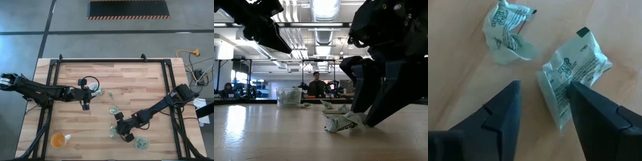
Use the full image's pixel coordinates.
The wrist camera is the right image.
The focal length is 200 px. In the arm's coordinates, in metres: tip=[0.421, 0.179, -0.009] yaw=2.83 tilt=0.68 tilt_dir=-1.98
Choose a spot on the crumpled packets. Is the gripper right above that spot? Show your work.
Crumpled packets: pixel (571, 74)
Spot straight below the gripper: (550, 91)
Gap right in the picture ≈ 0.013 m
Gap up in the picture ≈ 0.009 m
Picture right, in the arm's axes = (cos(yaw), sin(yaw)) = (cos(2.83), sin(2.83)) = (-0.952, 0.307)
Picture up, in the arm's axes = (-sin(yaw), cos(yaw)) = (-0.307, -0.952)
Move = gap right × picture right + gap up × picture up = 0.013 × (-0.952, 0.307) + 0.009 × (-0.307, -0.952) = (-0.015, -0.005) m
Target = tip + move = (0.421, 0.179) + (-0.015, -0.005) = (0.406, 0.174) m
Distance to move = √((-0.015)² + (-0.005)²) = 0.016 m
Lined up (within 0.02 m)? 0.016 < 0.02, so yes
